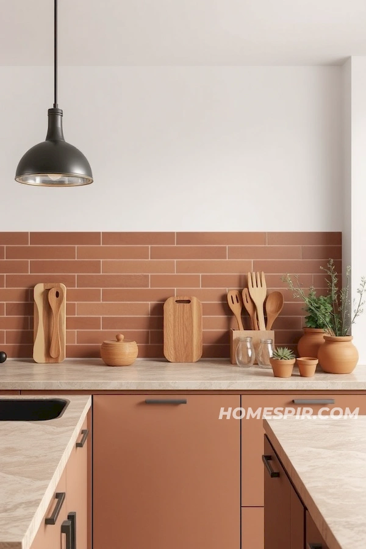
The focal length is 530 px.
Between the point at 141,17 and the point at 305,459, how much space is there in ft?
7.12

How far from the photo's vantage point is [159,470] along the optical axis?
99.3 inches

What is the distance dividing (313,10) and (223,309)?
167cm

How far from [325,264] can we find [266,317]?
49 cm

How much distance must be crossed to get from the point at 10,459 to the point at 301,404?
4.93 ft

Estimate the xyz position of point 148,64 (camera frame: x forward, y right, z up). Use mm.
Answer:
(3160, -207, 1262)

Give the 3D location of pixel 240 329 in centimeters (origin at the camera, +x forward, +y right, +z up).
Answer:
(308, 34, -32)

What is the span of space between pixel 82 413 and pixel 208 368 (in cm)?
103

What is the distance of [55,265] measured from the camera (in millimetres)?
3195

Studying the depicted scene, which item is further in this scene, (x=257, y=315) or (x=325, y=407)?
(x=257, y=315)

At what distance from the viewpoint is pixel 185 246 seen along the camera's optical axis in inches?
126

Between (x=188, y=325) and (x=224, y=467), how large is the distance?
0.88 m

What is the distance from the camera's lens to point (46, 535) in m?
1.31

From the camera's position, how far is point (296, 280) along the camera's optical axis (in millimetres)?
3209

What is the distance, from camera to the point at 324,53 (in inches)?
119

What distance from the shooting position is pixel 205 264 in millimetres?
3201

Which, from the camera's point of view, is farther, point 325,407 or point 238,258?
point 238,258

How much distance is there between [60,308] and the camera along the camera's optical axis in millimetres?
3104

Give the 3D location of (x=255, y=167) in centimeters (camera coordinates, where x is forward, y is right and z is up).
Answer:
(320, 44, 65)

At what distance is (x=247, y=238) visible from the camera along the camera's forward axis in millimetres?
3205
